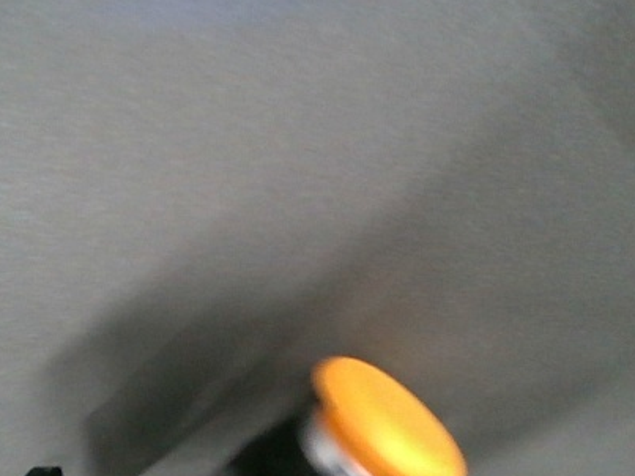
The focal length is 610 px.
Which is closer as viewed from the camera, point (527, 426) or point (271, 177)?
point (271, 177)

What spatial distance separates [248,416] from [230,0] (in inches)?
3.75

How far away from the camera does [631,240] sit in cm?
15.1

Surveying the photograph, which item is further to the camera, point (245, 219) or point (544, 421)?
point (544, 421)

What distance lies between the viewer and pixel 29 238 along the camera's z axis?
12.9cm

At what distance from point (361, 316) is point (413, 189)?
0.105 ft

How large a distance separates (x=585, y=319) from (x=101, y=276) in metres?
0.12

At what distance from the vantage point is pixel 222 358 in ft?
0.47

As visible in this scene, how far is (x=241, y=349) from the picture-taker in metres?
0.14

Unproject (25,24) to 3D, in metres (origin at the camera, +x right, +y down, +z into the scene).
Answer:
(-0.058, -0.043, 0.119)

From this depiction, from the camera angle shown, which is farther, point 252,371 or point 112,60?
point 252,371

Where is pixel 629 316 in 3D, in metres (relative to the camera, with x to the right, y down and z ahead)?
(0.078, 0.020, 0.157)

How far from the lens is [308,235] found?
0.456 feet

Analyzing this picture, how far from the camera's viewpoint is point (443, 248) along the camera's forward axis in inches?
5.70

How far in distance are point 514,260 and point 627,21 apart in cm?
5.6

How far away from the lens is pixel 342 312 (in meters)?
0.14

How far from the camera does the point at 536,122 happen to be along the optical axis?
0.14 metres

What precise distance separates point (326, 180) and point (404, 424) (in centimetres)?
5.5

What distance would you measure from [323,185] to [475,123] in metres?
0.04

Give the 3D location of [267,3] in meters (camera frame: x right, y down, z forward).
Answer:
(-0.010, -0.047, 0.126)

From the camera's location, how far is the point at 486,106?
0.14 metres
